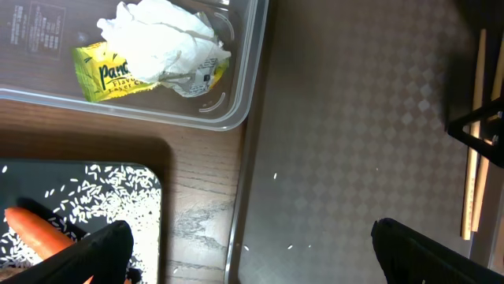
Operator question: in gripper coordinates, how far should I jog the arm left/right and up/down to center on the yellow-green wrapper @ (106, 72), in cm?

Left: 13.5 cm, up: 2.7 cm.

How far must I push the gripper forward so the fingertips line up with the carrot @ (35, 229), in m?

0.099 m.

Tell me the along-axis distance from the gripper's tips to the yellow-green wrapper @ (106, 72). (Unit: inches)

6.6 in.

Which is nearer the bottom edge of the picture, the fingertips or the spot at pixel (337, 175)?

The fingertips.

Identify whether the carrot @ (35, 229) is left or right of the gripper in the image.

Left.

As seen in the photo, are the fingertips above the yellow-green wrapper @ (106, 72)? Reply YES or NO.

NO.

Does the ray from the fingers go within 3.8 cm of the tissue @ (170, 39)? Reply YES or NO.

NO.

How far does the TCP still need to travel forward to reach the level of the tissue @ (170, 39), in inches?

6.2 in.

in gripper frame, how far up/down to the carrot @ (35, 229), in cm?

Down: 9.8 cm.

